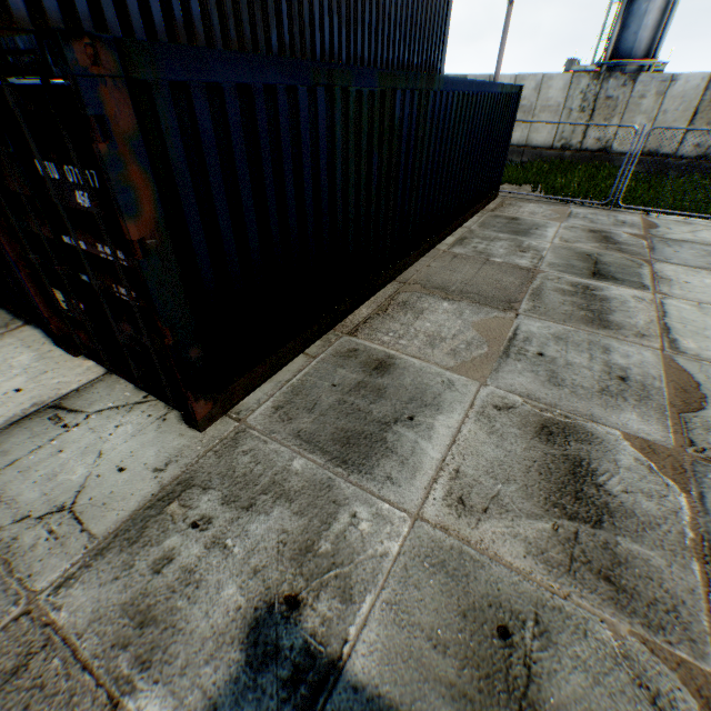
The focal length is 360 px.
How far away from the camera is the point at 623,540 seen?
9.09ft

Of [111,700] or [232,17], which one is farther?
[232,17]

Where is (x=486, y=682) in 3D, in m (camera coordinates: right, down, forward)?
(0.77, 1.92, 2.09)

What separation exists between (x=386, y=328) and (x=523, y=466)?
2637 millimetres

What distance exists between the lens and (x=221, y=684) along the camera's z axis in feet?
6.77

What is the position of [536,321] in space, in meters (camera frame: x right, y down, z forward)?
(2.77, -0.52, 5.45)

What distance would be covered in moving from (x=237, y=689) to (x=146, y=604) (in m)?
0.83

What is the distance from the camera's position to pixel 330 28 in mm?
6742

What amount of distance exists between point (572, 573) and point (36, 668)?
3510 millimetres

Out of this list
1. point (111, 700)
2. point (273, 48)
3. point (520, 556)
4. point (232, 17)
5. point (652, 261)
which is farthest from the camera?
point (652, 261)

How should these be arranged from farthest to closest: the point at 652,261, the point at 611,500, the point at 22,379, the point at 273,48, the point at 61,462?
the point at 652,261, the point at 273,48, the point at 22,379, the point at 61,462, the point at 611,500

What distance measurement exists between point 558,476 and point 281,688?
2.69 m

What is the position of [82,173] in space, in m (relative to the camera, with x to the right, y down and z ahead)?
(-1.84, -1.23, 2.40)

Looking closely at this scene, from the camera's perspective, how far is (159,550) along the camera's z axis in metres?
2.66

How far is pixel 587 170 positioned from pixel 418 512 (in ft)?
57.9

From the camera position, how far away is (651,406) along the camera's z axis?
157 inches

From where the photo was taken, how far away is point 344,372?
438 centimetres

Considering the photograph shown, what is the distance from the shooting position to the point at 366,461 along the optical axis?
10.9ft

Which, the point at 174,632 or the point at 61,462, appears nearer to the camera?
the point at 174,632

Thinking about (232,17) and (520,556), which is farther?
(232,17)

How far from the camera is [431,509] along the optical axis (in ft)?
9.70

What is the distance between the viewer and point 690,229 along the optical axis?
942cm

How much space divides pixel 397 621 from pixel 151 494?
7.20 ft
